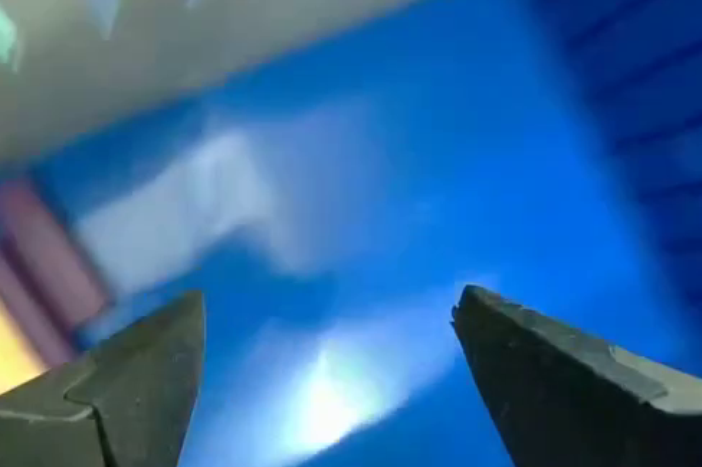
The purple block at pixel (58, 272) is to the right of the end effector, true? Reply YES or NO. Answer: NO
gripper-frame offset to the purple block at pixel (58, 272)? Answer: 12.3 centimetres left, 4.0 centimetres down and 10.3 centimetres forward
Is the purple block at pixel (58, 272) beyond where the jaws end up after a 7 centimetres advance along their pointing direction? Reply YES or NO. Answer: YES
